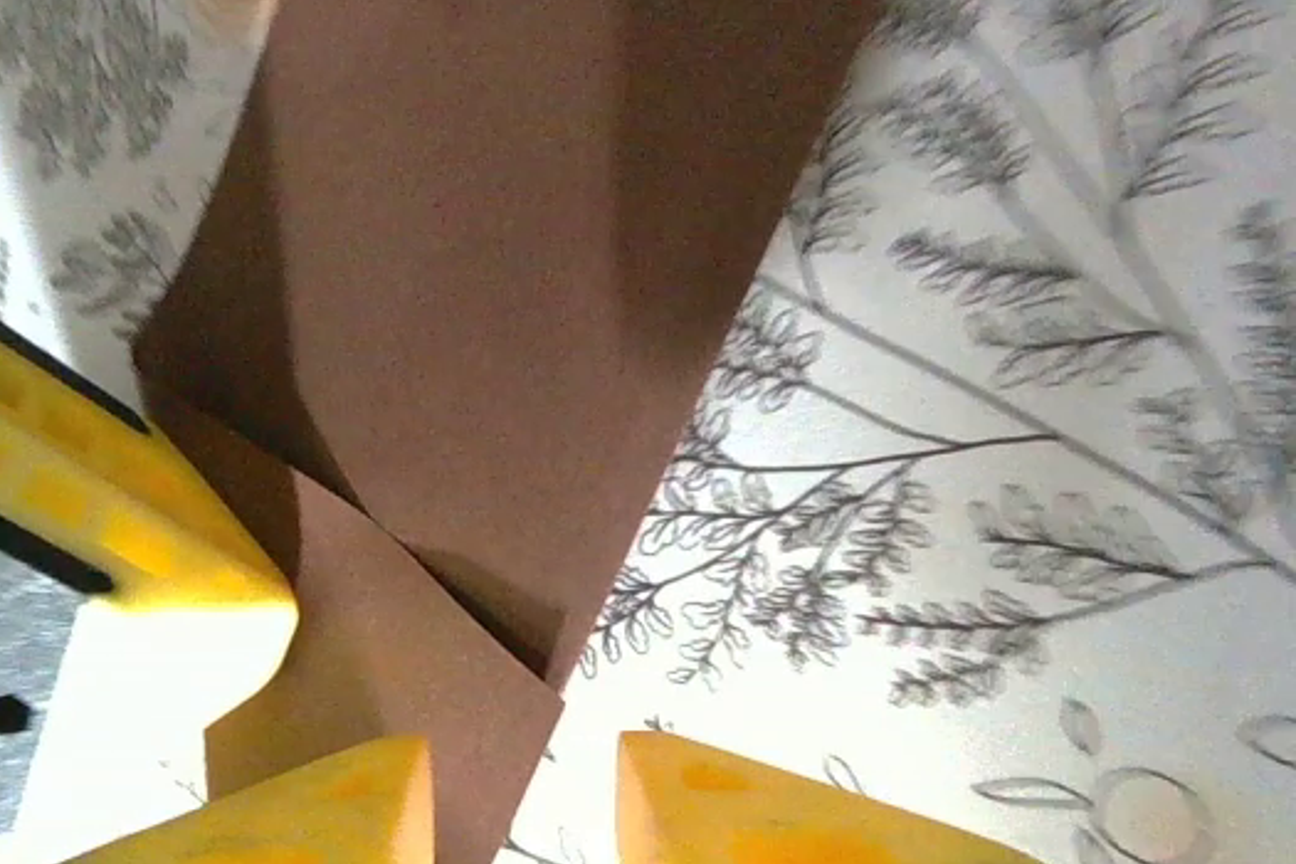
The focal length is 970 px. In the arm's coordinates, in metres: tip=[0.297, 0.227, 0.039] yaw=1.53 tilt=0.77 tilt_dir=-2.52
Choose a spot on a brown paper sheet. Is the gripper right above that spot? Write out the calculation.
Brown paper sheet: at (551, 70)
Where the gripper would land: (637, 734)
Gap right in the image ≈ -0.008 m
Gap up in the image ≈ 0.086 m
Image right, in the arm's axes = (cos(yaw), sin(yaw)) = (cos(1.53), sin(1.53)) = (0.041, 0.999)
Image up, in the arm's axes = (-sin(yaw), cos(yaw)) = (-0.999, 0.041)
Move = gap right · image right + gap up · image up = -0.008 · (0.041, 0.999) + 0.086 · (-0.999, 0.041) = (-0.086, -0.004) m
New position = tip + move = (0.297, 0.227) + (-0.086, -0.004) = (0.211, 0.223) m
Distance to move = √((-0.086)² + (-0.004)²) = 0.086 m
Lined up (within 0.02 m)? 0.086 ≥ 0.02, so no
